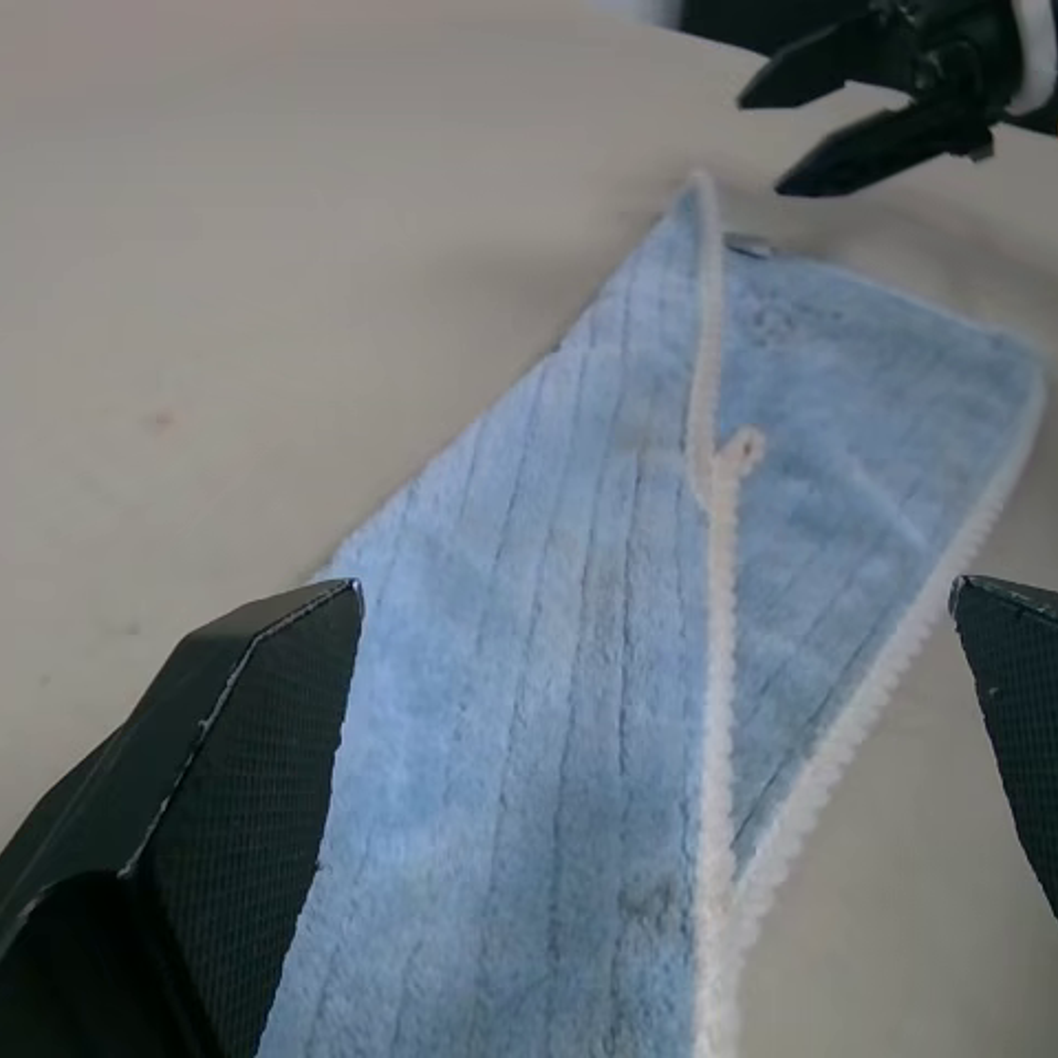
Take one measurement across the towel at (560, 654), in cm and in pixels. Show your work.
True size ≈ 12.5 cm
Endpoints: (342, 546), (830, 788)
Apparent size = sqrt((830 - 342)^2 + (788 - 546)^2) = 545 px
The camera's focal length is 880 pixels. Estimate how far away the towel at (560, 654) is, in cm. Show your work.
Depth = focal length * true size / apparent size = 880 * 12.5 / 545 = 20.2 cm
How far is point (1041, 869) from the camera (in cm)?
8.3
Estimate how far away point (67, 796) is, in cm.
6.2
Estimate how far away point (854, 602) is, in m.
0.216
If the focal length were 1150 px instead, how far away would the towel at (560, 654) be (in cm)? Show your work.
Depth = focal length * true size / apparent size = 1150 * 12.5 / 545 = 26.4 cm
